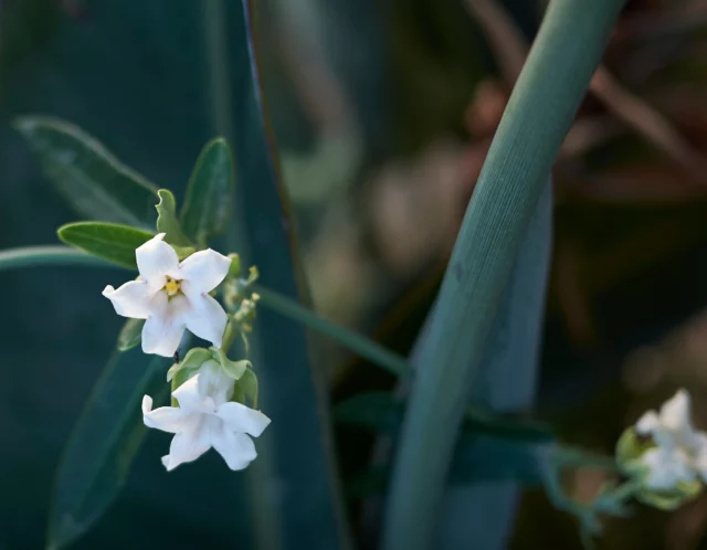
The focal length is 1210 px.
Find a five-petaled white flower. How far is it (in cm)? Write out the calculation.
Location: (207, 421)
Edge pixels: (143, 403), (260, 434)
Apparent span = √((260 − 143)² + (434 − 403)²) = 121 px
Real span ≈ 2.4 cm
Distance from the camera = focal length × real span / apparent span = 1210 × 2.4 / 121 = 24.0 cm
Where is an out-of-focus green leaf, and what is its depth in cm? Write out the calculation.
Location: (473, 421)
Edge pixels: (336, 408), (550, 432)
Apparent span = √((550 − 336)² + (432 − 408)²) = 215 px
Real span ≈ 5.3 cm
Distance from the camera = focal length × real span / apparent span = 1210 × 5.3 / 215 = 29.8 cm
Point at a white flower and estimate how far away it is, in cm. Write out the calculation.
Location: (172, 296)
Edge pixels: (103, 293), (220, 305)
Apparent span = √((220 − 103)² + (305 − 293)²) = 118 px
Real span ≈ 2.3 cm
Distance from the camera = focal length × real span / apparent span = 1210 × 2.3 / 118 = 23.6 cm
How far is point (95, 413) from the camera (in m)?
0.271
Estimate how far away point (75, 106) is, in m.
0.332
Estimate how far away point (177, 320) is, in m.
0.240
